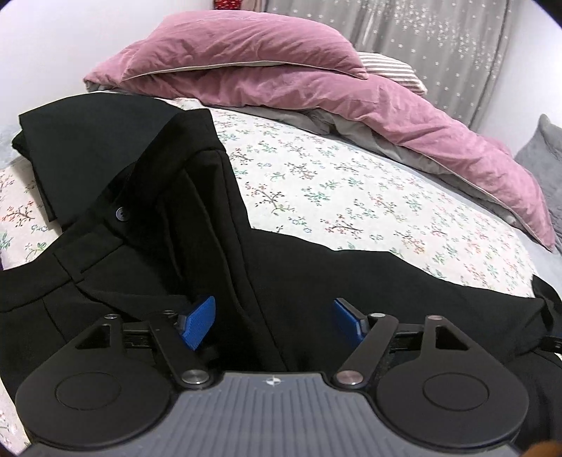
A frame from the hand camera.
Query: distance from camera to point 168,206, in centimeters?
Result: Around 18 centimeters
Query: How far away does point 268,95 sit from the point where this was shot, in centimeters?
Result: Around 56 centimeters
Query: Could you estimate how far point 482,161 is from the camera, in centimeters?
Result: Around 53 centimeters
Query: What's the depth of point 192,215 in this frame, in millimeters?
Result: Around 167 millimeters
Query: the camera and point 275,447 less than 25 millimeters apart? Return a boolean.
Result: False
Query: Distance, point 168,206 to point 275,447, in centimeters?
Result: Around 17 centimeters
